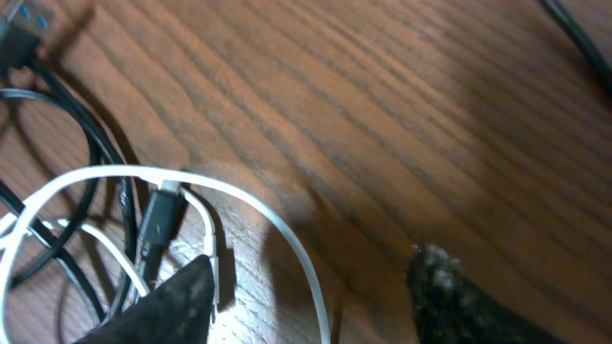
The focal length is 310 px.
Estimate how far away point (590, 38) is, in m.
0.12
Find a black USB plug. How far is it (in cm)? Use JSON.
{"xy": [166, 202], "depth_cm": 12.1}
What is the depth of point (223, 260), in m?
0.12
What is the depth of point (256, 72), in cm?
12.9
